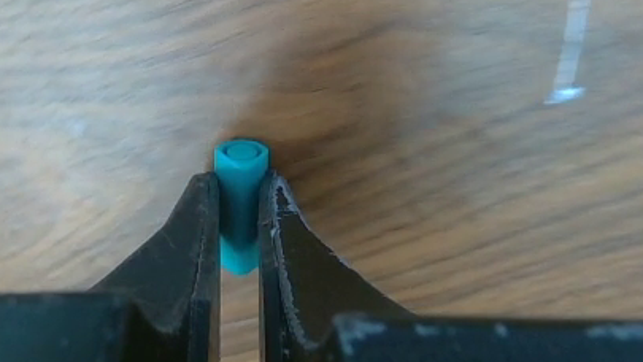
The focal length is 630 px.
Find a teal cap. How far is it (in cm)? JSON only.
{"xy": [240, 173], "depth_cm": 13.6}
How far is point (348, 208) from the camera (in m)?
0.15
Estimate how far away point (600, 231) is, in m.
0.14
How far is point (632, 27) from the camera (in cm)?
12.4
